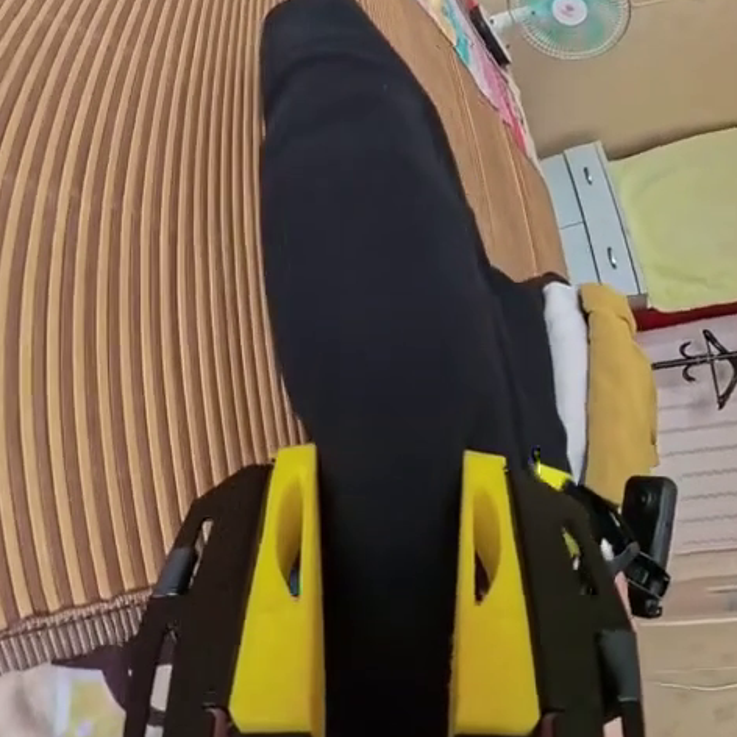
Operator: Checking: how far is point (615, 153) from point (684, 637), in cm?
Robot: 298.8 cm
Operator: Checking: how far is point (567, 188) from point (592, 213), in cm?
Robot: 24.1 cm
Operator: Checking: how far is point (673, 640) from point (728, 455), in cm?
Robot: 166.7 cm
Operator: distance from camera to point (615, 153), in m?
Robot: 2.628 m
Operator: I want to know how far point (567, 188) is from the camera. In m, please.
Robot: 2.581 m
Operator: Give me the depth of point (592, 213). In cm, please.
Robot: 248.3 cm
